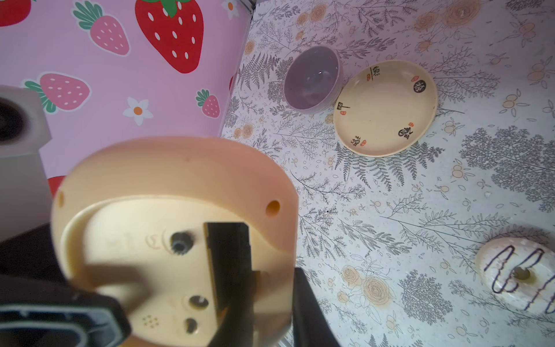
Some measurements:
From where the picture was taken, pixel (x=79, y=226) is about 66 mm away.
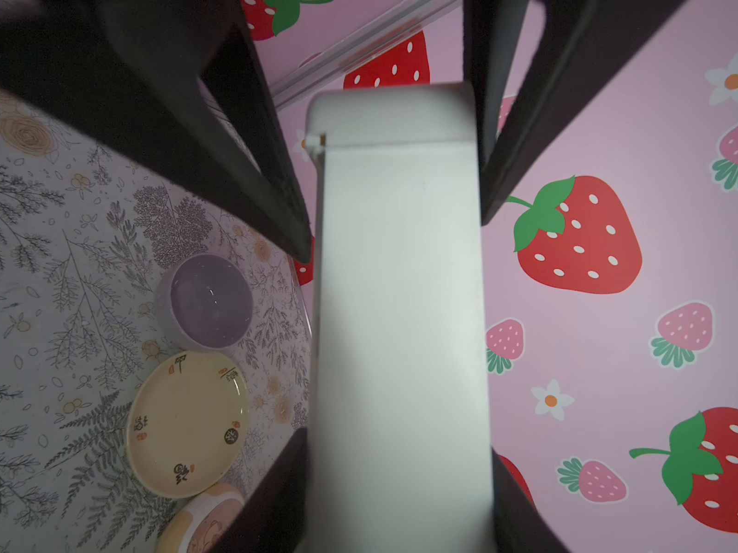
From where the picture was taken, pixel (x=711, y=366) is about 419 mm away.
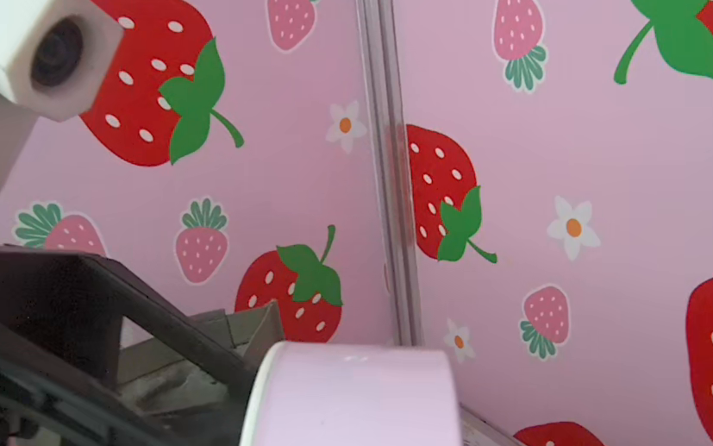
From where the picture was taken, pixel (x=496, y=76) is about 655 mm away.
